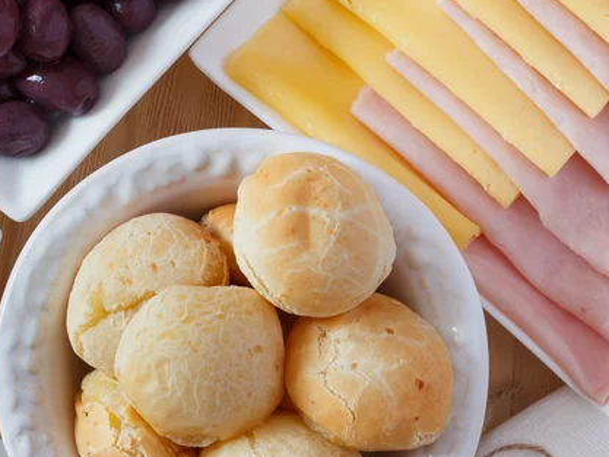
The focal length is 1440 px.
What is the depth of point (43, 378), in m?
0.427
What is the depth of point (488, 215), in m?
0.482
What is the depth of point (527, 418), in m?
0.496
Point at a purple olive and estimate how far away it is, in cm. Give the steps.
Position in the image: (62, 86)
Edge pixels: (16, 81), (100, 91)
Size in the image = sqrt((100 - 16)**2 + (91 - 81)**2) = 85 px
Physical size ~ 2.7 cm
Distance from the camera = focal length * physical size / size in the image = 1440 * 2.7 / 85 = 45.7 cm
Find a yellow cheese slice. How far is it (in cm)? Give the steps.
Position in the image: (327, 107)
Edge pixels: (251, 40), (476, 235)
Size in the image = sqrt((476 - 251)**2 + (235 - 40)**2) = 298 px
Physical size ~ 9.9 cm
Distance from the camera = focal length * physical size / size in the image = 1440 * 9.9 / 298 = 47.8 cm
